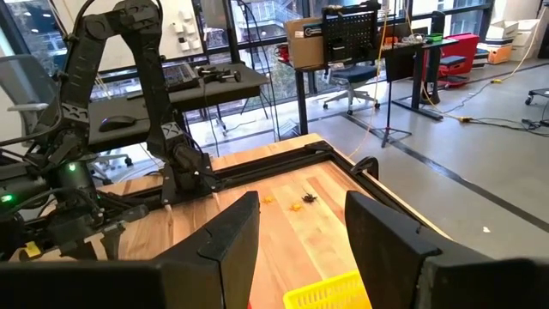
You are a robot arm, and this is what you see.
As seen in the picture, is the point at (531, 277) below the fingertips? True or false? True.
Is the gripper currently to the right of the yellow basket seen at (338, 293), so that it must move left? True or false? False.
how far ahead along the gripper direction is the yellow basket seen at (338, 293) ~17.8 cm.
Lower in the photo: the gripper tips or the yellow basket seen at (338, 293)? The yellow basket seen at (338, 293).
